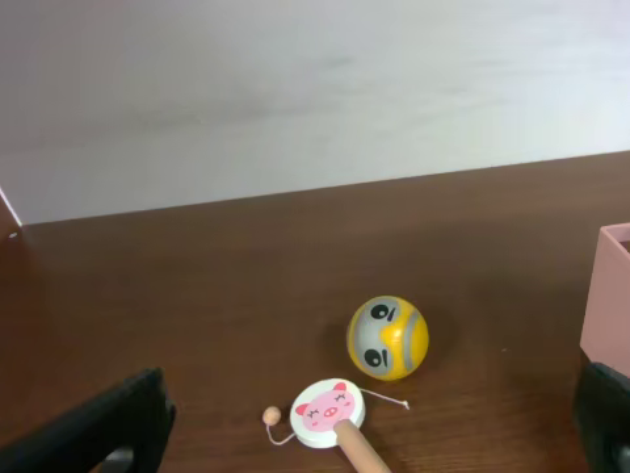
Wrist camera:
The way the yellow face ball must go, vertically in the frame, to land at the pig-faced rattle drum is down.
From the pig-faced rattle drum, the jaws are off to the right as seen in the photo.
